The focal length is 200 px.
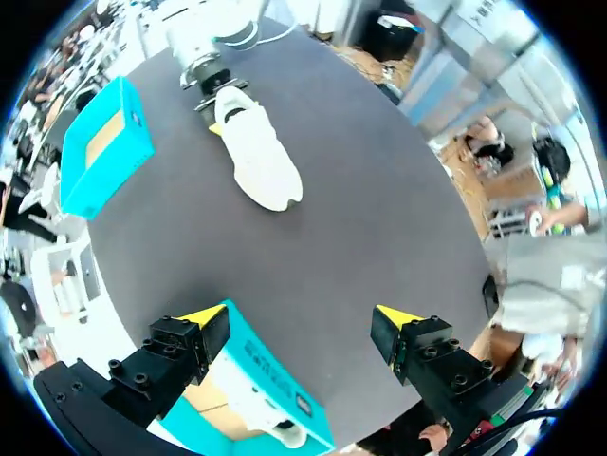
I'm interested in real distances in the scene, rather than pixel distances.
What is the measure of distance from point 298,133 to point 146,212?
0.405 metres

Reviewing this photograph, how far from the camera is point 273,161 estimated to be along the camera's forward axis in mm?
338

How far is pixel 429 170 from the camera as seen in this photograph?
446 millimetres

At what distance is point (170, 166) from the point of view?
0.387 m

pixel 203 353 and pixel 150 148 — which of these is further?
pixel 150 148

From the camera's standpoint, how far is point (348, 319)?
0.383m

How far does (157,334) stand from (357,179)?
435 millimetres

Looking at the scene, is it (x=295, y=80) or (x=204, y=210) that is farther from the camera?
(x=295, y=80)

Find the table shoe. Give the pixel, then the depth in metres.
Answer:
[258,152], 0.328 metres

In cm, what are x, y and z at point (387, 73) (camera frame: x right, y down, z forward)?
(85.4, -158.6, 140.0)

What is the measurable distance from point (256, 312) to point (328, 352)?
176 millimetres

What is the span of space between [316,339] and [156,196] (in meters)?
0.479

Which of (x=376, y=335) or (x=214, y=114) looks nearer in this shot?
(x=376, y=335)

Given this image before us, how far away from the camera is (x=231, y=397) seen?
0.255m

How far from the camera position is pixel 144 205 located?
37.0 centimetres

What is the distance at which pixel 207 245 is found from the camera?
1.231 feet

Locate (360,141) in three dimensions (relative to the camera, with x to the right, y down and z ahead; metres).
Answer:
(0.142, -0.220, 0.435)

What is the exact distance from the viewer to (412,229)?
42.0cm
